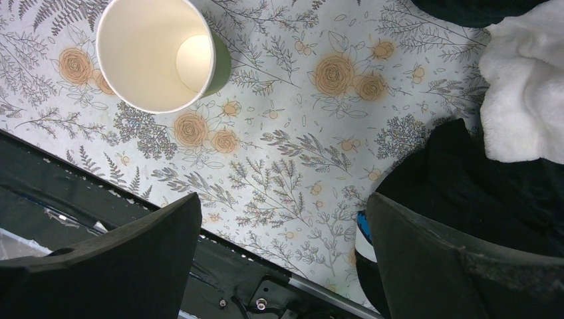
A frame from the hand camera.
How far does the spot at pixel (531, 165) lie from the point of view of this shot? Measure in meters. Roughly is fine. The spot at pixel (531, 165) sits about 0.25 meters away.
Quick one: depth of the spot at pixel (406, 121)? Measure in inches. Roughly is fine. The camera is 12 inches from the spot at pixel (406, 121).
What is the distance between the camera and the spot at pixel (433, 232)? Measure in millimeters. Maybe 90 millimeters.
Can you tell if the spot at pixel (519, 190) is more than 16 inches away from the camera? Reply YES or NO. NO.
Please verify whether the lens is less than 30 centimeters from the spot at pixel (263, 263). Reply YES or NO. NO.
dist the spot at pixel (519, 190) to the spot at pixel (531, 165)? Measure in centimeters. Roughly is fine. roughly 3 centimeters
